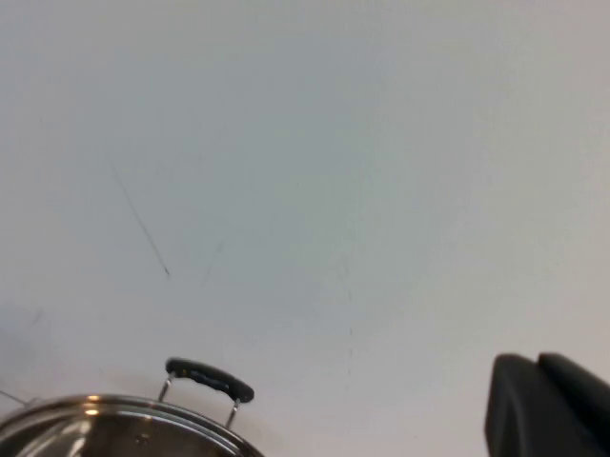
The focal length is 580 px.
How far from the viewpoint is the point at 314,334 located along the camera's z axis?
0.552 m

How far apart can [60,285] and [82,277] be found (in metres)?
0.023

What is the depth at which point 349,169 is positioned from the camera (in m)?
0.508

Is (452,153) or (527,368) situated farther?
(452,153)

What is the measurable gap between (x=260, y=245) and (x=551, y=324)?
0.881 ft

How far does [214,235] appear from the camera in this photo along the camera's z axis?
54.2 centimetres

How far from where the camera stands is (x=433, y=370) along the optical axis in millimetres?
544

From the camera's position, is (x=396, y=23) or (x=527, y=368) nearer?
(x=527, y=368)

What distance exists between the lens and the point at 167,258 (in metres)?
0.550

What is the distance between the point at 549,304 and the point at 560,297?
0.011m

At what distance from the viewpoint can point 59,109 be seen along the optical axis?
531mm

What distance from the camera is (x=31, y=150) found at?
54.2cm

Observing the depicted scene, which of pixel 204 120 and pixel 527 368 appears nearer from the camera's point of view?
pixel 527 368

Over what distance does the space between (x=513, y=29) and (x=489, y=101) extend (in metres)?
0.056

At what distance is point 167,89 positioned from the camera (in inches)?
20.40

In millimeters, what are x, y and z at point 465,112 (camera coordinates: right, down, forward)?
(134, -107, 481)

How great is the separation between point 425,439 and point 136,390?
28.7cm

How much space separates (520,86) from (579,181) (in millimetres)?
93

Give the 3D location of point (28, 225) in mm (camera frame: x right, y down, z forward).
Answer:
(-261, -15, 553)

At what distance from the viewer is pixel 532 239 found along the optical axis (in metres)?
0.498

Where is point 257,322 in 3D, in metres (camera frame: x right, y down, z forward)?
(-0.044, 0.078, 0.556)
